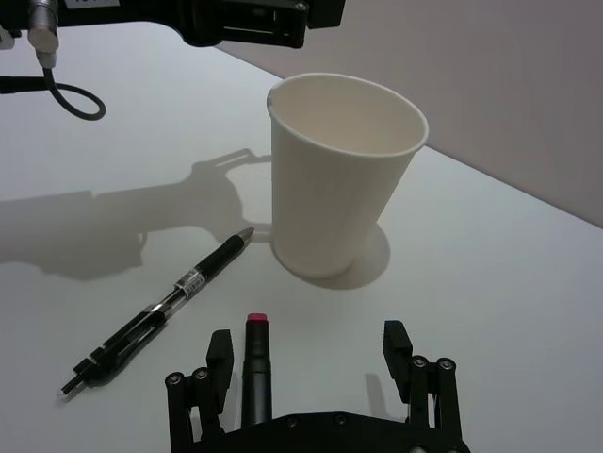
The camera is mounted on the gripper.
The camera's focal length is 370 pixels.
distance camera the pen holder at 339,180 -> 180 mm
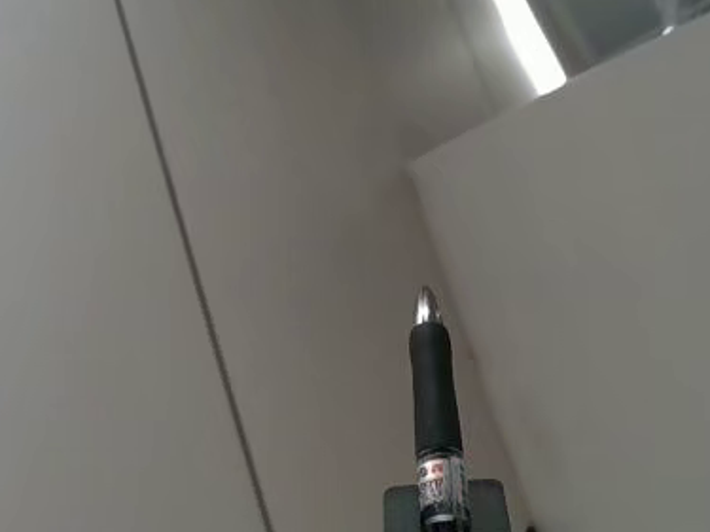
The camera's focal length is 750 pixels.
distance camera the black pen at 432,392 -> 179 mm
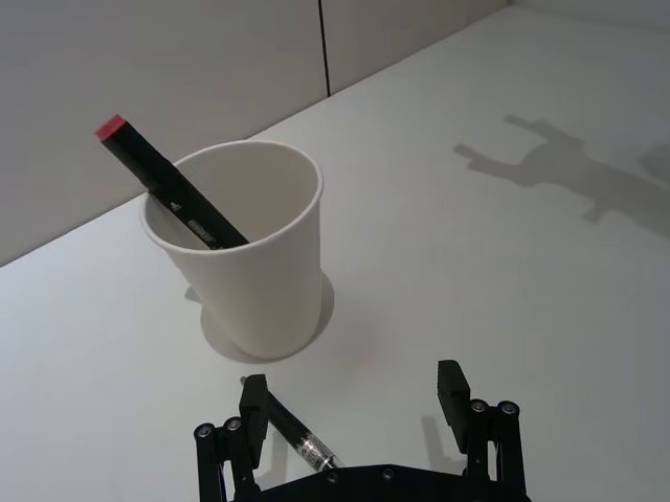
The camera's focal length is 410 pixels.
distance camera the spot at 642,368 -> 238 mm
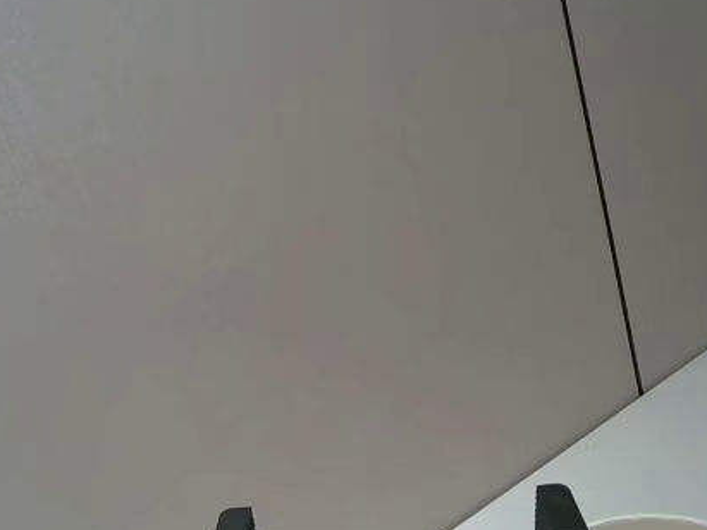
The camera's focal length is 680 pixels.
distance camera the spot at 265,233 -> 350 mm
